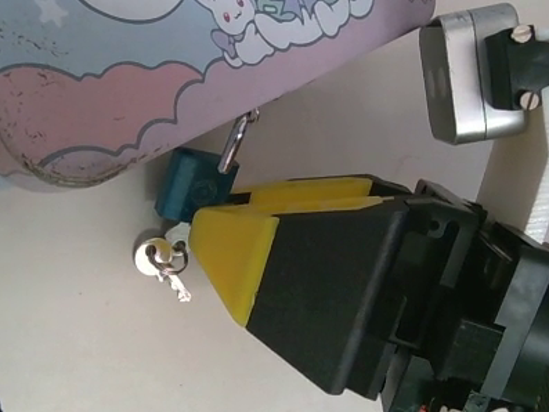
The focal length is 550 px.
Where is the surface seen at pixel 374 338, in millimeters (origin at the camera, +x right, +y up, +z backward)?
(29, -39, -161)

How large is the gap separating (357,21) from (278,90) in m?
0.04

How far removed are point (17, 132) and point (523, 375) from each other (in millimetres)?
152

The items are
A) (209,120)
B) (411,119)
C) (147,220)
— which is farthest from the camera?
(411,119)

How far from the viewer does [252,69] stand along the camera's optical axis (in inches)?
5.24

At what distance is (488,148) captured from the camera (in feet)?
1.34

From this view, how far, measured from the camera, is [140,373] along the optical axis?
0.19m

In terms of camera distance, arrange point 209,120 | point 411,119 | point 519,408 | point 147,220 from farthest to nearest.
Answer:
point 411,119
point 147,220
point 519,408
point 209,120

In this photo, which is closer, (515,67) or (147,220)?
(515,67)

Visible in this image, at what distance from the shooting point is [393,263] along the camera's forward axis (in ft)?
0.52

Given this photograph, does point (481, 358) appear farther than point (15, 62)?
Yes

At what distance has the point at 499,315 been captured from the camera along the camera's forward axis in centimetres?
14.4

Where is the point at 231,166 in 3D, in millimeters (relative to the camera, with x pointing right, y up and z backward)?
(-15, 14, -194)

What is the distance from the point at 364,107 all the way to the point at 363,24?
0.14 metres

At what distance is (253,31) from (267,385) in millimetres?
156

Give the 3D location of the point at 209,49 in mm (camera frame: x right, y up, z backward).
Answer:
(-15, 36, -124)

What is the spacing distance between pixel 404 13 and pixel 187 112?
0.320ft

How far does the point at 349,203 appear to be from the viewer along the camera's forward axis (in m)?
0.17

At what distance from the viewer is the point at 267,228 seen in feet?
0.52

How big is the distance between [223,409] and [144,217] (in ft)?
0.27

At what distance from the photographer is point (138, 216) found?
0.638ft

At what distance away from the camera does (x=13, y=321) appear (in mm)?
161

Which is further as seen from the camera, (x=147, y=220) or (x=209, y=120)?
(x=147, y=220)
